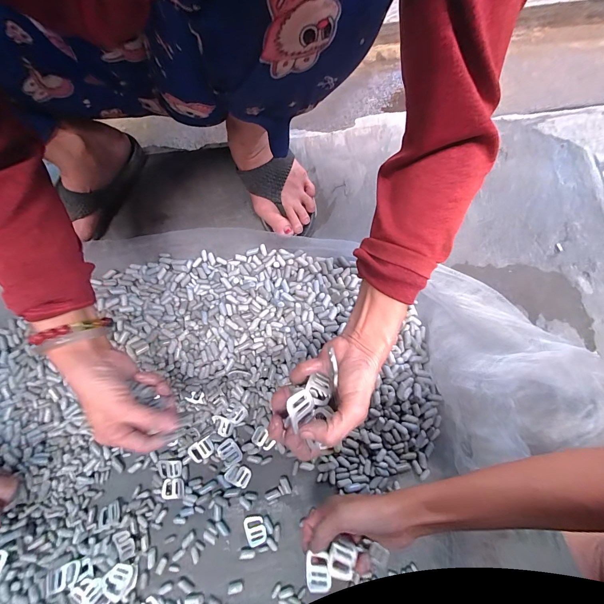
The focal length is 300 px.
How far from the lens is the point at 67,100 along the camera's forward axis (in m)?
0.34

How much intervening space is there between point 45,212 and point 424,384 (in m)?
0.48

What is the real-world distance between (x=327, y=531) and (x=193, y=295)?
1.128 feet

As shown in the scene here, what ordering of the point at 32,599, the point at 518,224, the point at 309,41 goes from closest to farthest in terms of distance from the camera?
the point at 309,41 < the point at 32,599 < the point at 518,224

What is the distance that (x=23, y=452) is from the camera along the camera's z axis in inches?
15.63

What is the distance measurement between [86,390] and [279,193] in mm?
342

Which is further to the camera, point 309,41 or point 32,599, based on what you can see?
point 32,599

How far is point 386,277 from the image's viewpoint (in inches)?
10.56

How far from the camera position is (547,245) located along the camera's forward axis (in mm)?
474

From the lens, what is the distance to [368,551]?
0.33 metres

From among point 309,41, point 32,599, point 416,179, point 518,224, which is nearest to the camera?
point 309,41

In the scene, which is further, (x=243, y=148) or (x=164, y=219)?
(x=164, y=219)

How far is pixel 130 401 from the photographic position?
0.29 meters

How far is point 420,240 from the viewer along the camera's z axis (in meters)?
0.26

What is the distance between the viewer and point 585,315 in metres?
0.46

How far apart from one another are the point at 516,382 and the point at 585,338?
0.21 metres

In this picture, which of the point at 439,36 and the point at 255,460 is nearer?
the point at 439,36

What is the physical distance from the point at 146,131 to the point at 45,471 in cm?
67.0

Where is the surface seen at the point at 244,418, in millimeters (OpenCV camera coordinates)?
(-83, 167, 426)

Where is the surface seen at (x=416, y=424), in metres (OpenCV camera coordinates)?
(0.159, 0.169, 0.413)

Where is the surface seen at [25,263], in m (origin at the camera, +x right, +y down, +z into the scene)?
(-0.245, -0.034, 0.265)

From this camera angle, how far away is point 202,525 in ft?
1.31

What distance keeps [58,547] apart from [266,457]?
0.28 m
